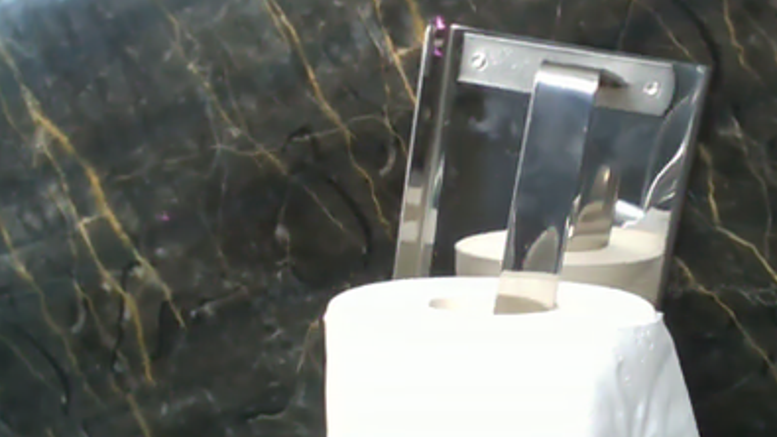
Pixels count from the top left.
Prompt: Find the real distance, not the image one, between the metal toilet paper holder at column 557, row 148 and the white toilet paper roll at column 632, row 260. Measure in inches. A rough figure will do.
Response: Approximately 3in

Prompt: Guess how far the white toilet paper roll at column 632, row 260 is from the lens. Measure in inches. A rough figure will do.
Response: Approximately 13in

